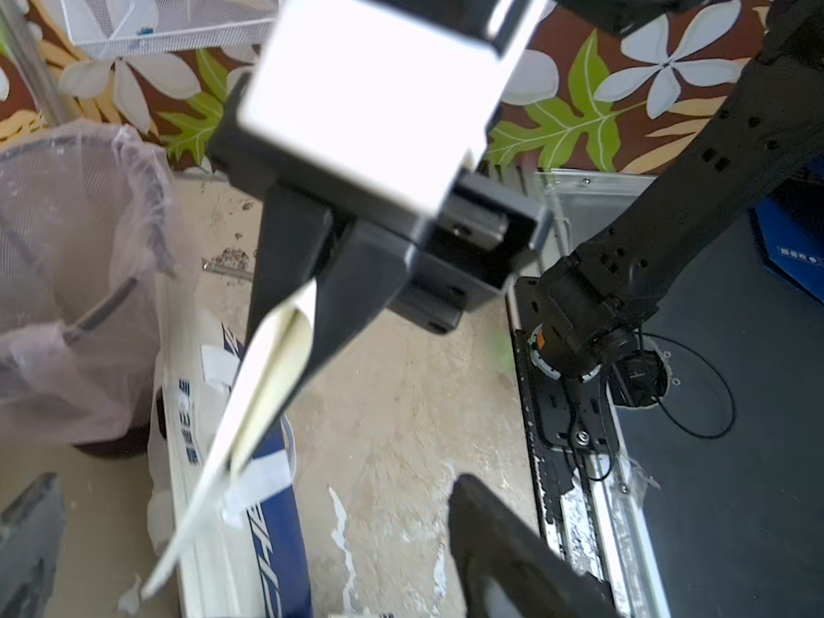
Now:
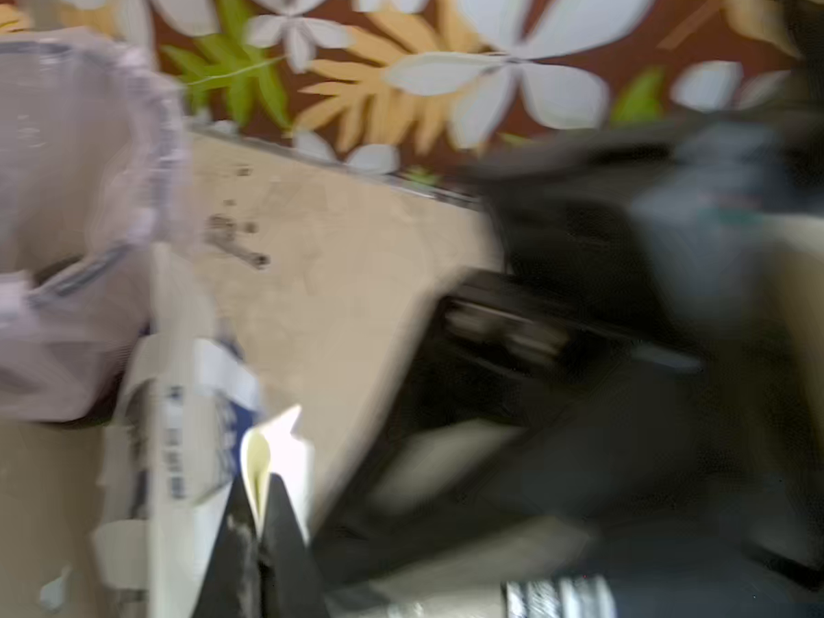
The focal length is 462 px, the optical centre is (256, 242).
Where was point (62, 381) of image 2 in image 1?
[104, 402]
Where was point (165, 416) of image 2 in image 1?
[178, 403]
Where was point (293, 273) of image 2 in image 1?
hidden
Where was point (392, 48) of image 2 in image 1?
hidden
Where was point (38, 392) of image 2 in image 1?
[87, 415]
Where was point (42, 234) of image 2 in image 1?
[77, 295]
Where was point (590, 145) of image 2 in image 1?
moved
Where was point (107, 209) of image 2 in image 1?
[117, 258]
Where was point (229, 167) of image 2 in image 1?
[234, 205]
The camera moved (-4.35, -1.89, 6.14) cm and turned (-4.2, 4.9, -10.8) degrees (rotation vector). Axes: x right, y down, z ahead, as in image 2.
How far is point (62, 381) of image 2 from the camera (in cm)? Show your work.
In image 1: (104, 402)
Lens distortion: small, but non-square pixels can throw off triangulation
Estimated depth ≈ 28.7 cm
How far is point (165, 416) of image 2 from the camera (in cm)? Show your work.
In image 1: (178, 403)
Lens distortion: small, but non-square pixels can throw off triangulation
Estimated depth ≈ 20.9 cm
